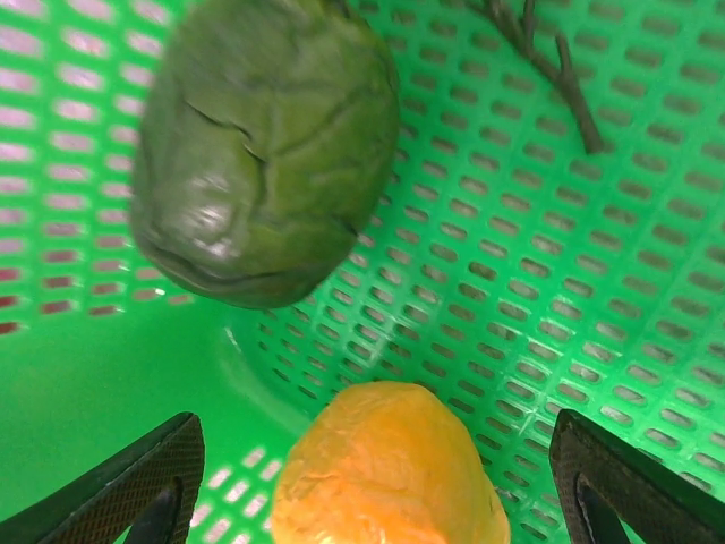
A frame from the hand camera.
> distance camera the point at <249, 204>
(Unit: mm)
83mm.
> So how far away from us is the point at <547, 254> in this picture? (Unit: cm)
11.3cm.
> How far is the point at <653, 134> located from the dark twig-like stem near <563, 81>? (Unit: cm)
2.4cm.
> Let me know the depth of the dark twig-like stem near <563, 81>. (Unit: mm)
101mm.
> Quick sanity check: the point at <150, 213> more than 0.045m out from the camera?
Yes.
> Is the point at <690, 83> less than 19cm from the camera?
Yes.
